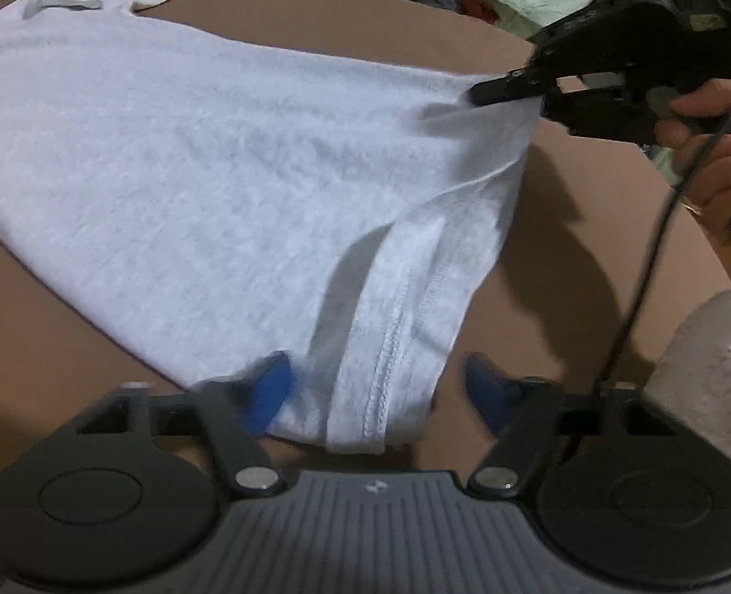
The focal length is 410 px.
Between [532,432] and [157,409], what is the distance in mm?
84

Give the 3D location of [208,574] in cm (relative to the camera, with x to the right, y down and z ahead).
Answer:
(-2.2, 3.8, 4.3)

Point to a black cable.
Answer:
(642, 282)

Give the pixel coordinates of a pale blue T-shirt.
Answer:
[204, 172]

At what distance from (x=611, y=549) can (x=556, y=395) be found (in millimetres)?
51

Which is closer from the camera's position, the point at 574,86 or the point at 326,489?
the point at 326,489

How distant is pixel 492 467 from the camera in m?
0.067

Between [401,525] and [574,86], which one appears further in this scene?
[574,86]

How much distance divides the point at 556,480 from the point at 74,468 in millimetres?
86

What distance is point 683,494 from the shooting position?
4.8cm

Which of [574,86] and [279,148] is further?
[574,86]

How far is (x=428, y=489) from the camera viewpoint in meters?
0.063

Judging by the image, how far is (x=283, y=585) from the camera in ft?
0.142

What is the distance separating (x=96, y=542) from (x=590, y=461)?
0.275ft

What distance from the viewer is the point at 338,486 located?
0.064 meters

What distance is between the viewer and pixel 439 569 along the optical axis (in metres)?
0.046

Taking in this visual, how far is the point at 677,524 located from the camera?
0.042 metres

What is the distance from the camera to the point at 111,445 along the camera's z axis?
64 millimetres

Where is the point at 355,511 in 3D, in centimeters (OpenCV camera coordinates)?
(-0.2, 3.4, 5.8)
